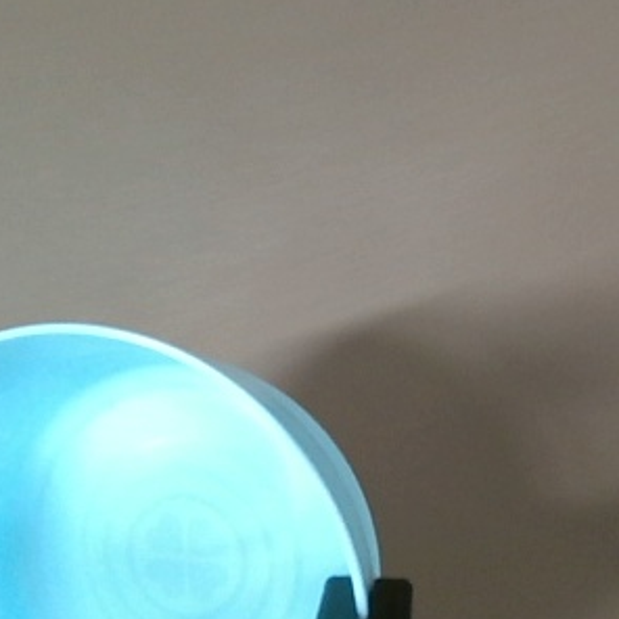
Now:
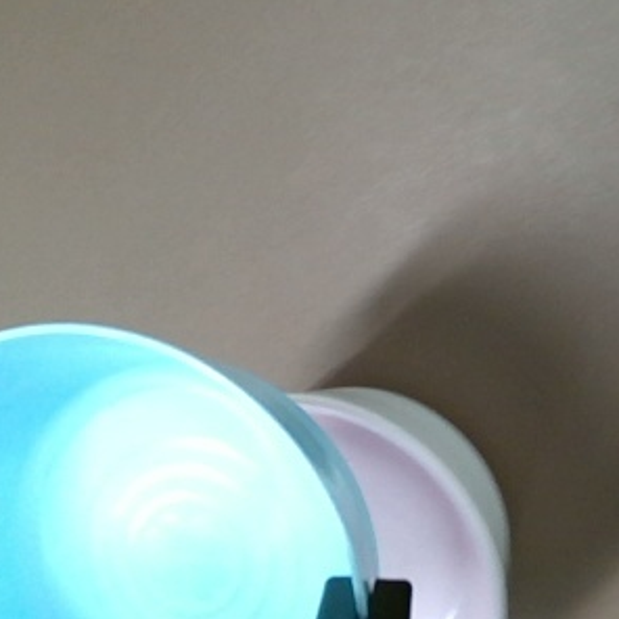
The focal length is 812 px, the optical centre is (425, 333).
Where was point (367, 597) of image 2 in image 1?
on the gripper
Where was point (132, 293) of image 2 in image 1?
out of view
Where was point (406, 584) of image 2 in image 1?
on the gripper
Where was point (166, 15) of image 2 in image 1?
out of view
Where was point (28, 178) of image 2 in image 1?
out of view
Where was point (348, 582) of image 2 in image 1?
on the gripper
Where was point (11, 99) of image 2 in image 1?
out of view
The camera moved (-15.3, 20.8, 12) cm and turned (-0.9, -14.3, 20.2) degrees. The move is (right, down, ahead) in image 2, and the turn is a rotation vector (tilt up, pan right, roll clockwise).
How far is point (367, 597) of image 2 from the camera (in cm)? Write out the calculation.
Match in image 1: it moves with the camera, so can't triangulate
Depth by eye ≈ 14.9 cm
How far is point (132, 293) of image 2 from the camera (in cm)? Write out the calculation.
Match in image 1: out of view, so can't triangulate
Depth by eye ≈ 30.7 cm
